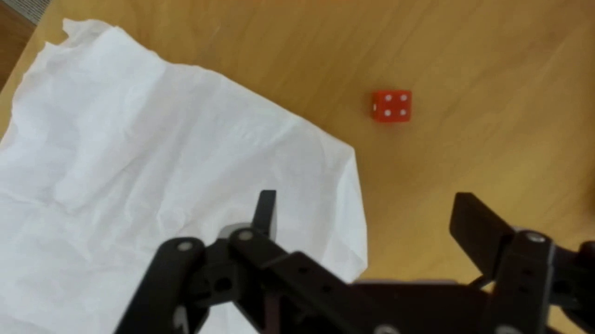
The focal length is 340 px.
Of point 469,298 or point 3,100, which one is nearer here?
point 469,298

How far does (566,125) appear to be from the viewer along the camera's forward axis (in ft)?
0.595

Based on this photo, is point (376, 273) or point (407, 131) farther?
point (376, 273)

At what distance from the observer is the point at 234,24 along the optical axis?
0.163 meters

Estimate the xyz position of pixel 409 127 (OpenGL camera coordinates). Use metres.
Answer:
(0.057, 0.022, -0.179)

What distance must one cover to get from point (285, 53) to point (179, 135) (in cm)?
6.7

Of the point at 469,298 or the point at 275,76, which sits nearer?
the point at 469,298

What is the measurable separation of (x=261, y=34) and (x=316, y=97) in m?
0.041

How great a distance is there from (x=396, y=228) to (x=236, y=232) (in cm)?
11.0

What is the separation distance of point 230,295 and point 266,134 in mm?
82

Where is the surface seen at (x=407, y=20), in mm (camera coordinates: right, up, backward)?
(52, 72, -165)

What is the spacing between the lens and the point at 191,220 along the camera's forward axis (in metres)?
0.181

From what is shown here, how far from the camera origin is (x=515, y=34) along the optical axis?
0.168 m

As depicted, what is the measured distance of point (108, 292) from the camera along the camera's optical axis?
0.187 meters

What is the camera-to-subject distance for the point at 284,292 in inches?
3.50

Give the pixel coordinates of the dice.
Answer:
[391, 106]

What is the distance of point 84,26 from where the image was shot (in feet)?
0.501

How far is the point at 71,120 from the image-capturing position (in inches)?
6.40
